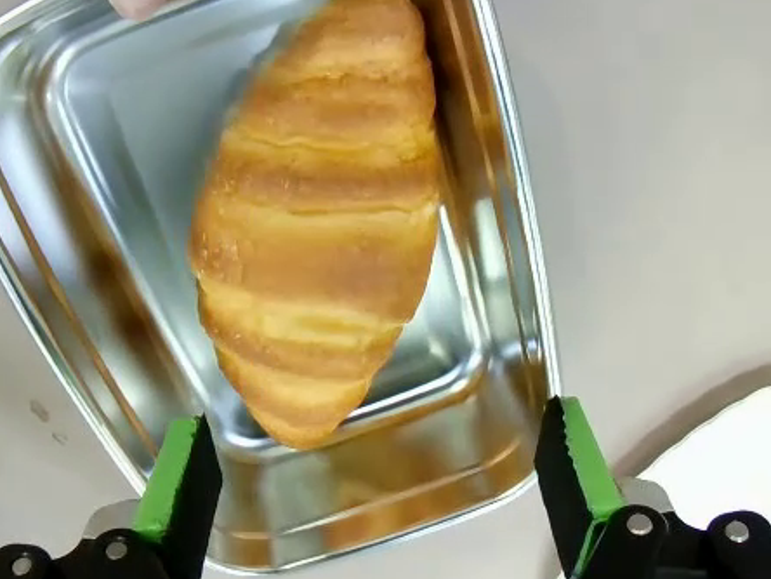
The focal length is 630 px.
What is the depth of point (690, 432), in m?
0.275
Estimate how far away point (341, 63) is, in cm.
15.3
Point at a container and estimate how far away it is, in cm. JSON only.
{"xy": [84, 115], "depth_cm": 17.5}
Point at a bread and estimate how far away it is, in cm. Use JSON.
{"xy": [316, 218], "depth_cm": 15.8}
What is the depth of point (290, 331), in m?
0.169
